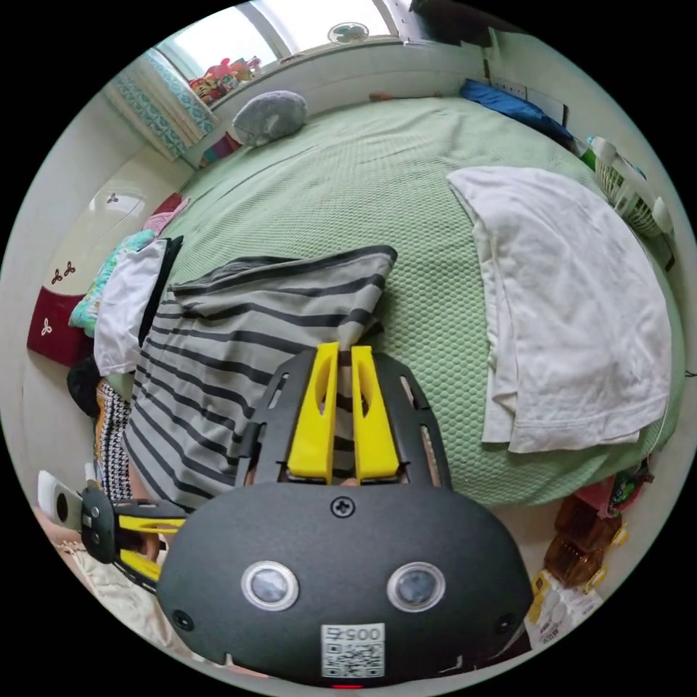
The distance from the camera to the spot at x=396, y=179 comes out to 0.233m.
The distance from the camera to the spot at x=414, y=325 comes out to 0.180m.
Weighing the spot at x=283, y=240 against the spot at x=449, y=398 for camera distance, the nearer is the spot at x=449, y=398.
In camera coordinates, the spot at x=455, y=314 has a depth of 0.175m.
